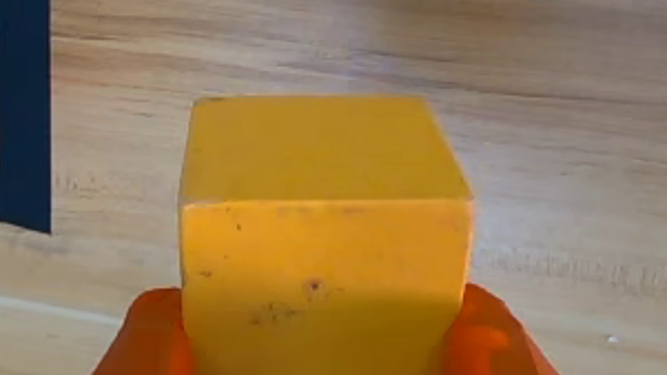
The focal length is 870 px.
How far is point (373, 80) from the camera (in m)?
0.255
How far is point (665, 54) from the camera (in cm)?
23.5
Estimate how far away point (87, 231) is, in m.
0.294
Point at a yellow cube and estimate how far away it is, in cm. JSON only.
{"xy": [324, 205], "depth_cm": 11.8}
